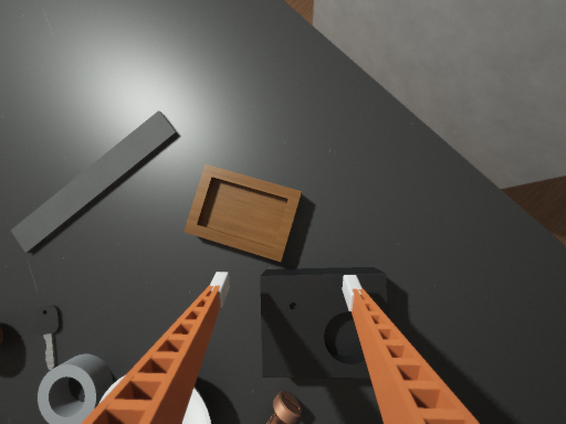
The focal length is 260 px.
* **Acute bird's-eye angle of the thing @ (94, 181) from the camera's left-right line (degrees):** 38 degrees
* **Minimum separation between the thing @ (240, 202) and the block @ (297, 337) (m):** 0.008 m
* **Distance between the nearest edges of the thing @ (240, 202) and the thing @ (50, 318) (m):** 0.143 m
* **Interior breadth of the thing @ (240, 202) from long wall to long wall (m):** 0.043 m
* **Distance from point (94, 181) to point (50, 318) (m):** 0.131 m
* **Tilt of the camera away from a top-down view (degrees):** 6 degrees
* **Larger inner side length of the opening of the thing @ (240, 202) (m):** 0.068 m
